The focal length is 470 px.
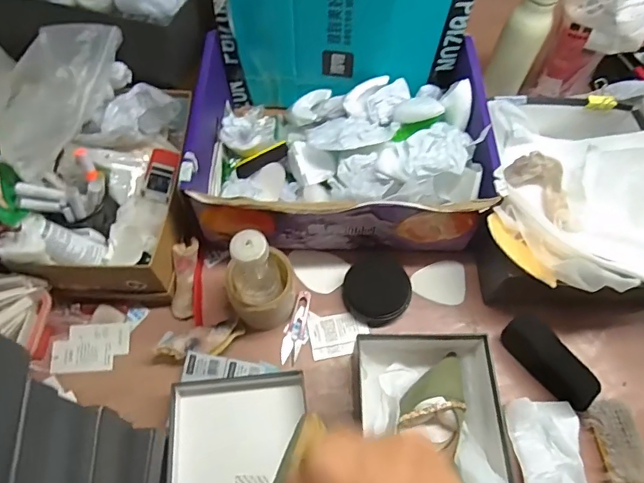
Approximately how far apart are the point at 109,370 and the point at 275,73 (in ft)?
1.66

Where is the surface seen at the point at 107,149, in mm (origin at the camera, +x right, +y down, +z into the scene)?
(-310, -133, 683)

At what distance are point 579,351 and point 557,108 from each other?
0.37m

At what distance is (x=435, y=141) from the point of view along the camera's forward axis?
23.91 inches

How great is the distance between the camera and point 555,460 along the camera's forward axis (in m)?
0.56

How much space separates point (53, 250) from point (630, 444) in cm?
73.3

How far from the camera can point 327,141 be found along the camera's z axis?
0.68 metres

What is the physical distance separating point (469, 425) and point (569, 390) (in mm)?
134

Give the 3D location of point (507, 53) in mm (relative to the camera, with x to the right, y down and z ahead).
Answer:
(293, -297, 749)

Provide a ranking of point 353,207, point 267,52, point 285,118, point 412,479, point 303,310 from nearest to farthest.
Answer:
point 412,479
point 353,207
point 303,310
point 267,52
point 285,118

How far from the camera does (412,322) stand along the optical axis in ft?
2.19

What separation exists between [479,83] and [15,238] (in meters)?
0.62

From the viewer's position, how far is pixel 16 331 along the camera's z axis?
0.56m

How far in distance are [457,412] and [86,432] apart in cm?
39.1

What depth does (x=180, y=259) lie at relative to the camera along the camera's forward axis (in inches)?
25.15

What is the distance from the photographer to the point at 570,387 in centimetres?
57.9

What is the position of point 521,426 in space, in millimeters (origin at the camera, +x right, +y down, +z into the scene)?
(246, 229, 584)

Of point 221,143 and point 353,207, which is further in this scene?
point 221,143

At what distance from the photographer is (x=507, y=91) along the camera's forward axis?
2.547ft

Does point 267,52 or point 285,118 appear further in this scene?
point 285,118

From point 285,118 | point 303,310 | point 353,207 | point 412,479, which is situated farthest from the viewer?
point 285,118

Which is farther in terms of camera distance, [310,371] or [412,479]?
[310,371]

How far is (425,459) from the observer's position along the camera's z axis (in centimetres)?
28.5
